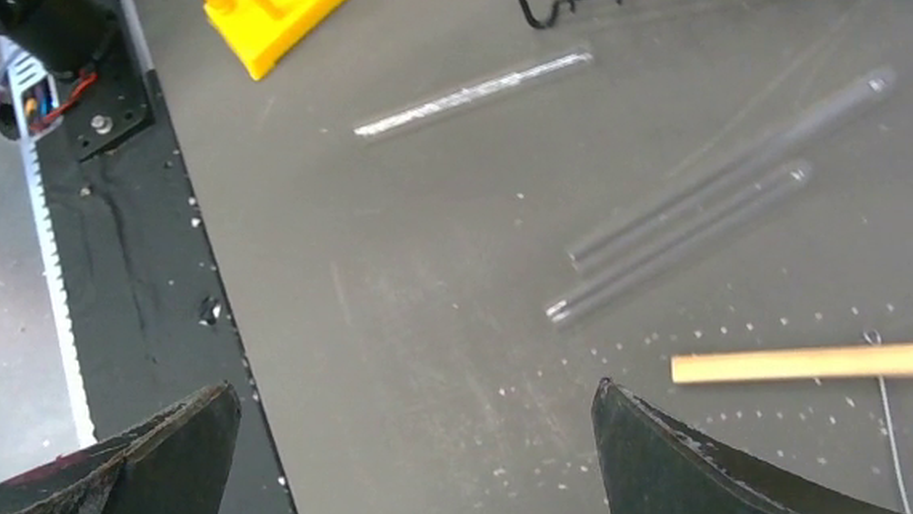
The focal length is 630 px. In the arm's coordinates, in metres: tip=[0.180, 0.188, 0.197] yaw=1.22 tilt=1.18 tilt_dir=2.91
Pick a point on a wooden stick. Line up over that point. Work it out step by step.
Wooden stick: pixel (891, 361)
Spot straight below the gripper: (523, 453)
Offset right in the image ≈ 0.163 m
Offset up in the image ≈ 0.034 m
Image right, in the arm's axes = (cos(yaw), sin(yaw)) = (cos(1.22), sin(1.22)) = (0.344, 0.939)
Image up, in the arm's axes = (-sin(yaw), cos(yaw)) = (-0.939, 0.344)
Move = offset right × image right + offset up × image up = 0.163 × (0.344, 0.939) + 0.034 × (-0.939, 0.344) = (0.024, 0.165) m
Goal = tip + move = (0.180, 0.188) + (0.024, 0.165) = (0.204, 0.353) m
Length of the move = √(0.024² + 0.165²) = 0.167 m
Lined up before moving (within 0.02 m)? 0.167 ≥ 0.02, so no
